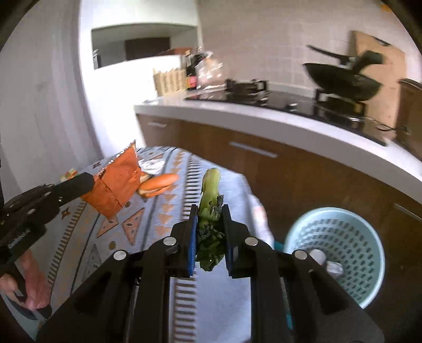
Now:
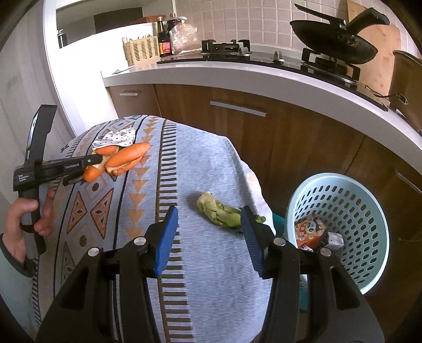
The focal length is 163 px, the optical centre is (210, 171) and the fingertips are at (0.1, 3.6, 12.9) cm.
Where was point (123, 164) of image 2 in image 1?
[154, 189]
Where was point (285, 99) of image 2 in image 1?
[294, 144]
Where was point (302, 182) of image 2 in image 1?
[304, 215]
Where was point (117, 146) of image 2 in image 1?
[148, 173]
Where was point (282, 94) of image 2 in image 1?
[290, 139]
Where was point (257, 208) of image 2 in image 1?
[258, 234]
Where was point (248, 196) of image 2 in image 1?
[253, 224]
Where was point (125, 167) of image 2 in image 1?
[156, 192]
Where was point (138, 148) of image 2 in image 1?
[167, 178]
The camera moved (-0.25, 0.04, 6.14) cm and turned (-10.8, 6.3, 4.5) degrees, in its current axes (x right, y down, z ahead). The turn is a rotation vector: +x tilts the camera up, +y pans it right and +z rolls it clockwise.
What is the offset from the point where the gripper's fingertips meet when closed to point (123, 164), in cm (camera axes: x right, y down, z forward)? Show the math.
In image 1: (154, 189)
Lens distortion: too large to triangulate
Estimated depth ≈ 23.9 cm
Right of the camera ≈ -14.2 cm
Down from the camera ≈ -1.2 cm
Offset = (right, down, depth) - fingertips = (-14.2, -1.2, 23.9) - (0.1, 3.6, 12.9) = (-14.3, -4.8, 11.0) cm
Between the fingers? no
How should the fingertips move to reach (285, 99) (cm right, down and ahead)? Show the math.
In image 1: (294, 144)
Lens distortion: too large to triangulate
Estimated depth ≈ 26.7 cm
Right of the camera ≈ 14.5 cm
Down from the camera ≈ -13.9 cm
Offset = (right, down, depth) - fingertips = (14.5, -13.9, 26.7) - (0.1, 3.6, 12.9) = (14.4, -17.5, 13.8) cm
Between the fingers? no
